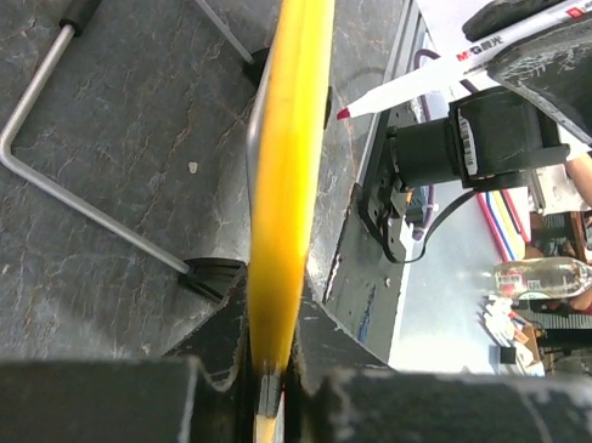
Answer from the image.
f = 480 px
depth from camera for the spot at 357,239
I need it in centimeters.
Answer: I'd estimate 41.3 centimeters.
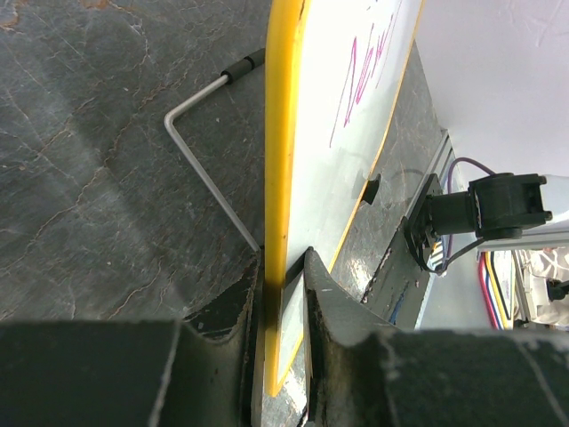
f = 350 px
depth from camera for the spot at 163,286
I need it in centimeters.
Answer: I'd estimate 18.7 centimeters.
